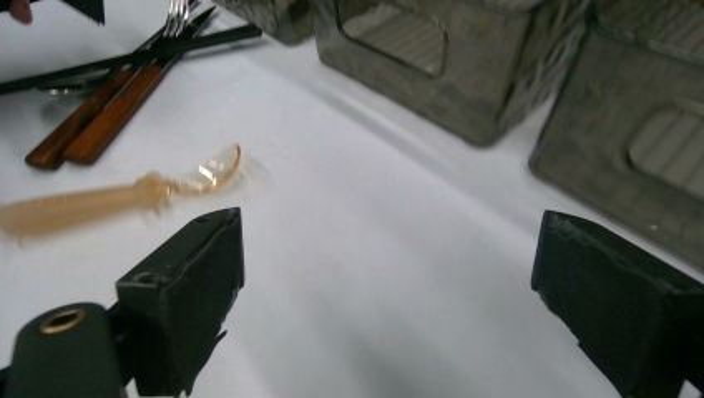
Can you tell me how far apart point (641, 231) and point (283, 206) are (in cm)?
16.6

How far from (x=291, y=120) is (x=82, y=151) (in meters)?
0.127

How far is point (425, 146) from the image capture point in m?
0.205

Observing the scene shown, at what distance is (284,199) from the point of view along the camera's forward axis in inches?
7.53

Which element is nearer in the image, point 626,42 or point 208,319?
point 208,319

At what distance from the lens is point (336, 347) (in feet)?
0.466

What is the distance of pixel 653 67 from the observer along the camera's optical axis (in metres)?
0.120

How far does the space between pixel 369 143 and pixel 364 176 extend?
0.084 ft

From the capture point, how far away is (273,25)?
287mm

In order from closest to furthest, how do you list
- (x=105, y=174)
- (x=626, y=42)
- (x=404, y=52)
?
(x=626, y=42) → (x=105, y=174) → (x=404, y=52)

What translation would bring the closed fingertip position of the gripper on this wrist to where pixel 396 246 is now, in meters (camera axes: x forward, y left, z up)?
(0.055, -0.012, -0.015)

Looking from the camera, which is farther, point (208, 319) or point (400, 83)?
point (400, 83)

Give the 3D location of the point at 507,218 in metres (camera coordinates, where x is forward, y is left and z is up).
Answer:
(0.171, -0.074, -0.009)

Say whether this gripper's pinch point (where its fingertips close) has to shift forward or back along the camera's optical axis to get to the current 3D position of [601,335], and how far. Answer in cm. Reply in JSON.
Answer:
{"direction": "back", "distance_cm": 4.0}

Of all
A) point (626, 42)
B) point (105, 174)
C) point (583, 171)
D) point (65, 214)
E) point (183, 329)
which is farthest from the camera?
point (105, 174)

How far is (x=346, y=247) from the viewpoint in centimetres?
17.0

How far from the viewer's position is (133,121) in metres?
0.247

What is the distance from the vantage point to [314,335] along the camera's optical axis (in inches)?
5.73

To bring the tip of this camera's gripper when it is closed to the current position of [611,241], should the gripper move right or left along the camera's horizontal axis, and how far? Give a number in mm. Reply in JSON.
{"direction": "right", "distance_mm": 46}

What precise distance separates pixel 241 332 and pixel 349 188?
3.42 inches

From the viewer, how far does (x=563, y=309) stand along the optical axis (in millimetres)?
84

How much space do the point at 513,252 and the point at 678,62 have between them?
0.088m

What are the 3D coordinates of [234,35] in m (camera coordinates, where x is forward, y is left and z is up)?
(0.284, 0.092, 0.129)

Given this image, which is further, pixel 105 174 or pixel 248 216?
pixel 105 174

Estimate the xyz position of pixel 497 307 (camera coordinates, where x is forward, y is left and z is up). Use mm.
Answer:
(146, -59, -44)

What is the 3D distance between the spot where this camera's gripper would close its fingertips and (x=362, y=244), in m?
0.059

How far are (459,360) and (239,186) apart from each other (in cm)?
13.9
